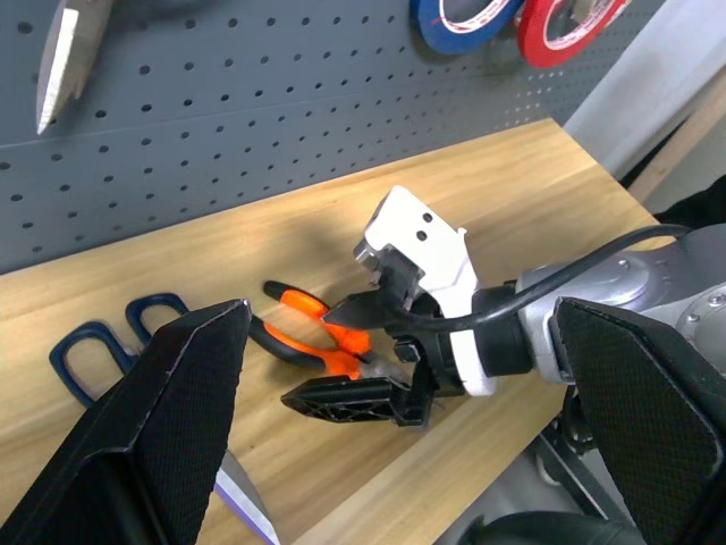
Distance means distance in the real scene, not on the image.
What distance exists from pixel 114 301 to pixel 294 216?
15.8cm

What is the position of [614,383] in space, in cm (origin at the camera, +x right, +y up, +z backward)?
(4.7, -2.0, -8.1)

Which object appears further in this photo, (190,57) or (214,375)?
(190,57)

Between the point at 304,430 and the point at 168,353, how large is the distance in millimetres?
240

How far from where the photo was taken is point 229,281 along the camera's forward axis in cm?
33.6

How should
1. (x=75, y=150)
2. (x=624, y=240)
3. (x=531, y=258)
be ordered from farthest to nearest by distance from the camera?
(x=531, y=258) > (x=75, y=150) > (x=624, y=240)

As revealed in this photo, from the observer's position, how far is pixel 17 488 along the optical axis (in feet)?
0.752

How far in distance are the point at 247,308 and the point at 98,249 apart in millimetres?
266

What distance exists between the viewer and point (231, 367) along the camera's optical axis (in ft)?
0.304

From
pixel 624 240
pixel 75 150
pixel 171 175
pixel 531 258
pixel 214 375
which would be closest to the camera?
pixel 214 375

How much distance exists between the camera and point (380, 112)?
416 millimetres

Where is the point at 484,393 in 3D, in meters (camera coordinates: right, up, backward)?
(0.070, -0.066, -0.248)

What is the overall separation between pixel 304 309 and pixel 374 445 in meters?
0.112

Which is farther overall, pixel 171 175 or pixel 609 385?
pixel 171 175

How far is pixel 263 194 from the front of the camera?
0.403m

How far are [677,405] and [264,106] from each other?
324mm

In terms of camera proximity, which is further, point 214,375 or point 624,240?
point 624,240

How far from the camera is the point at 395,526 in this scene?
10.99 inches

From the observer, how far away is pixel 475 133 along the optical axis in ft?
1.791

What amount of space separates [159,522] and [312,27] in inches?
12.11

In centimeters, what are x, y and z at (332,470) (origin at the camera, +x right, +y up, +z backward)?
(-1.8, -12.6, -28.5)

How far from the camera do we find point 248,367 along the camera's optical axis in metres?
0.305

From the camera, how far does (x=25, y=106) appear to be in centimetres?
22.6
